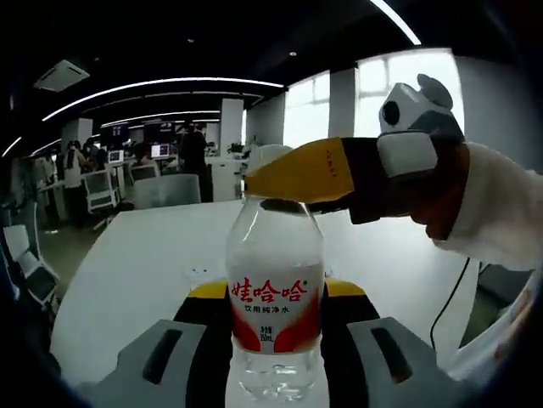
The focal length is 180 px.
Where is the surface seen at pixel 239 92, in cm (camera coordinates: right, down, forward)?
(-111.7, -330.3, 458.4)

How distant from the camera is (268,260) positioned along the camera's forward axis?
0.242ft

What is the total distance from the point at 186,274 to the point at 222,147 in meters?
5.172

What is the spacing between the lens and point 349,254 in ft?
1.838

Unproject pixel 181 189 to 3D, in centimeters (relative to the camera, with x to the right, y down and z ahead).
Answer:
(-58.0, -8.0, 98.7)

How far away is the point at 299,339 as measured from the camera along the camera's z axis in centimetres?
7.3

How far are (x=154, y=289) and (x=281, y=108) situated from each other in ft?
15.764

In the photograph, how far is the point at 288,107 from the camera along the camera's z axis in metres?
4.115

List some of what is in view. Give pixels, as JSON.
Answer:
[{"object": "Wahaha water bottle", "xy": [275, 297]}]

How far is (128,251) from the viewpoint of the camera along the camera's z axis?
45.6 cm

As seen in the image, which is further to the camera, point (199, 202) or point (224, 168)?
point (224, 168)

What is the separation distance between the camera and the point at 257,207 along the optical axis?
0.295 feet

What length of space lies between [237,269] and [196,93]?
568.7 cm

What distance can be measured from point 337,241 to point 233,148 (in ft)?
10.853

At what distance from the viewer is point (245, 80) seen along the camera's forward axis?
10.763 ft

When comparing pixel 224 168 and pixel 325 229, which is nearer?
pixel 325 229

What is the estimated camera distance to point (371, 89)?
2.068 metres

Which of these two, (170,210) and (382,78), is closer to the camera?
(170,210)
